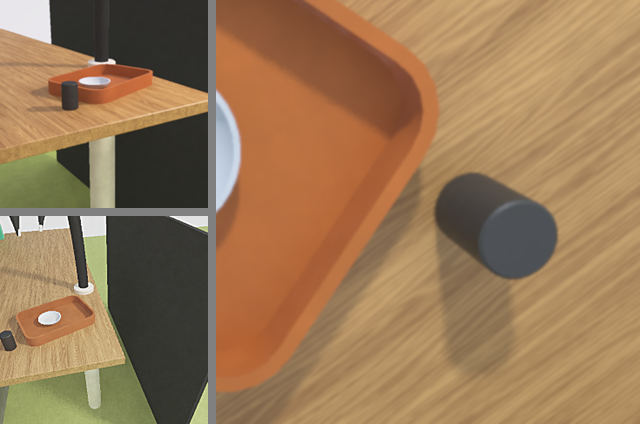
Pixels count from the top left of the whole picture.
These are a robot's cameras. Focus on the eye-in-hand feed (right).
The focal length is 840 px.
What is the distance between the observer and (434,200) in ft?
1.446

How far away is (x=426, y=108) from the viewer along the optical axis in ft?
1.278

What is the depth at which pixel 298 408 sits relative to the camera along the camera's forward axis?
44.7cm

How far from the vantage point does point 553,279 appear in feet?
1.561
